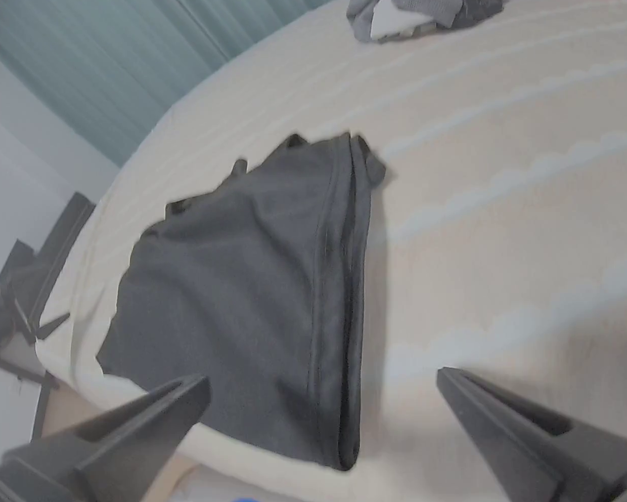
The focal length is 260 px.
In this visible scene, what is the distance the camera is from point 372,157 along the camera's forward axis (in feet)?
0.564

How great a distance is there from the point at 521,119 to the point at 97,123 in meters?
2.712

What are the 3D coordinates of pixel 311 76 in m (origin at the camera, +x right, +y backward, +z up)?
(-0.004, -0.363, 0.271)

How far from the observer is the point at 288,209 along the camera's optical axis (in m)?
0.185

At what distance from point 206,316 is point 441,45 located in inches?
14.34

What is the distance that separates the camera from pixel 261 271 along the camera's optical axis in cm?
17.2

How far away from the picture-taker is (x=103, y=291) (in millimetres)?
378

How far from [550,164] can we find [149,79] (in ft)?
7.225

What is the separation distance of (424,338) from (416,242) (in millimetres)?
54

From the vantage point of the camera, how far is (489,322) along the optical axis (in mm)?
102

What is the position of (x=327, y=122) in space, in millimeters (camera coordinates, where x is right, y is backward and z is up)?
(15, -259, 135)

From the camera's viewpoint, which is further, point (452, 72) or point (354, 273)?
point (452, 72)

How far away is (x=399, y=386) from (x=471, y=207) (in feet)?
0.337

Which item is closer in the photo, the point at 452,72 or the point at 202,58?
the point at 452,72

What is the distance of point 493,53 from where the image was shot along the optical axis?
0.187 metres

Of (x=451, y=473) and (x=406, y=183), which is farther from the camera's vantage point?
(x=406, y=183)

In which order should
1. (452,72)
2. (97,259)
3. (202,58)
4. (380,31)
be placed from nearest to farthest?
1. (452,72)
2. (380,31)
3. (97,259)
4. (202,58)

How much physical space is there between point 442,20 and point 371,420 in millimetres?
394

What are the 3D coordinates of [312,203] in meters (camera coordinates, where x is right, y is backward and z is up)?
(-0.001, -0.175, 0.032)

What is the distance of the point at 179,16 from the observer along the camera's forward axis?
1129 mm

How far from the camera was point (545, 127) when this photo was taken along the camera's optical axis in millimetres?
127

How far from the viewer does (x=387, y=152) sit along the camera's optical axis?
19.1 cm

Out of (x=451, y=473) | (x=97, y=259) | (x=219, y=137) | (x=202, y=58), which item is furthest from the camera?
(x=202, y=58)
